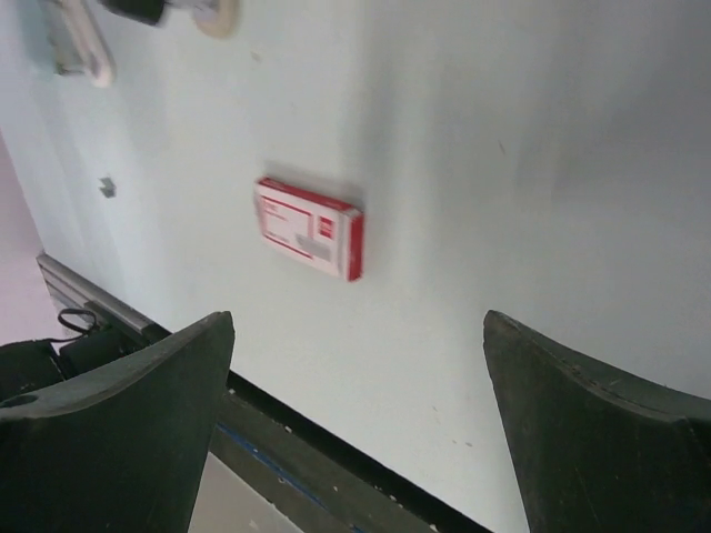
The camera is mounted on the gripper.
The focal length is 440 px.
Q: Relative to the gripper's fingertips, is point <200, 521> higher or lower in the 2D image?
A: lower
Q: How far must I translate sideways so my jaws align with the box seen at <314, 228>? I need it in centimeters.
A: left by 2.3 centimeters
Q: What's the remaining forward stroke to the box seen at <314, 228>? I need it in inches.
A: 3.1 inches
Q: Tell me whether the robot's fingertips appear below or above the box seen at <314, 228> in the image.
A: below
